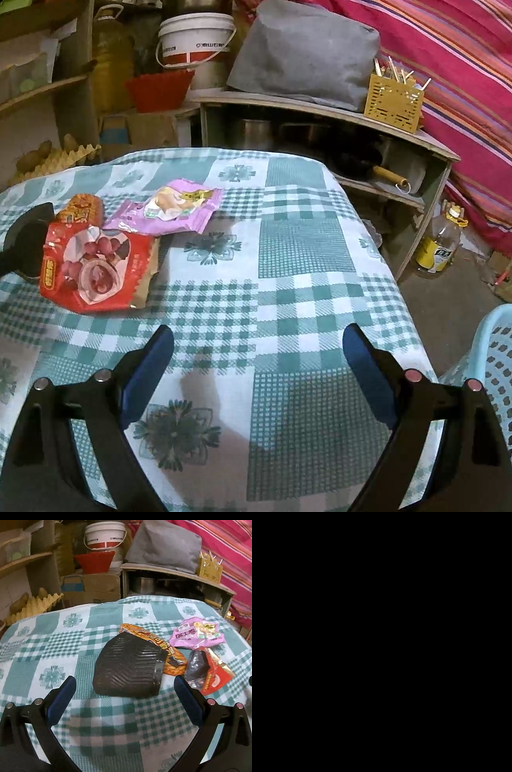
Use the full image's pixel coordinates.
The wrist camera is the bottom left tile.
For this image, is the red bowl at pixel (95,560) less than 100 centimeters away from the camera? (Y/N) Y
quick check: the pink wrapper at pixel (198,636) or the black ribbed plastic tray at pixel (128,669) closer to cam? the black ribbed plastic tray
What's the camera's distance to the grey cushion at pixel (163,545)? 50.1 centimeters
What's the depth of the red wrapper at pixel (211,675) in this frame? 11.5 centimeters
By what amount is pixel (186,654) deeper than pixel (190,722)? 8.1 centimeters
